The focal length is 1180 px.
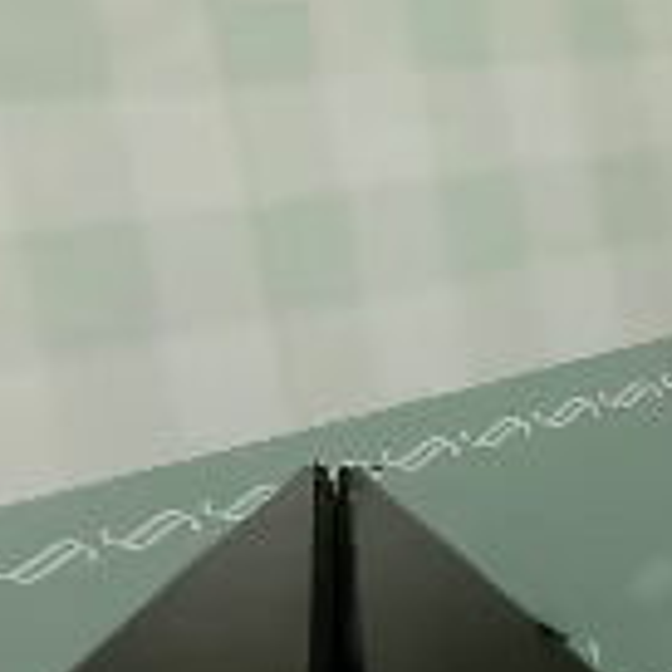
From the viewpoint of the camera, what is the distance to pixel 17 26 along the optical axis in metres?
0.35

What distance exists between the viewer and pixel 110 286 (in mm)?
360

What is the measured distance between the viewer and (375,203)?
413 millimetres

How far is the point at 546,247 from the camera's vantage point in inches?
17.78

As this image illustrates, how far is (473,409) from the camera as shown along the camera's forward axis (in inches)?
16.79

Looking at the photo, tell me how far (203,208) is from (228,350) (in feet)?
0.15

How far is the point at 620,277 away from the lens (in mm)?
471

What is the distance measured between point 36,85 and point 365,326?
0.13 m

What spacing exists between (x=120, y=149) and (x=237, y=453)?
10.2 cm

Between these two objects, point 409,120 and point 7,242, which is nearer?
point 7,242

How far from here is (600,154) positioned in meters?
0.47

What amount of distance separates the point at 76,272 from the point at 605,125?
9.09 inches

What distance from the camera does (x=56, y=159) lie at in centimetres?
35.5

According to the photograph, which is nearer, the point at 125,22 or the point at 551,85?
the point at 125,22

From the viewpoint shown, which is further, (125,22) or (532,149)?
(532,149)

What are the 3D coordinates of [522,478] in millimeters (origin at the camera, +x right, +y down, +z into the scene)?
(69, 53, 436)

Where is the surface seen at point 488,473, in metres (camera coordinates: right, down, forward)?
(0.055, 0.050, 0.428)

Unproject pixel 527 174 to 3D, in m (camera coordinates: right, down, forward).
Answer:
(0.073, -0.062, 0.449)

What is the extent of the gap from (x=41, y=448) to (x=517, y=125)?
21.9 centimetres

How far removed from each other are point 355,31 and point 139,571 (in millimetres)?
199

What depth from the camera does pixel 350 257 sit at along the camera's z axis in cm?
40.6
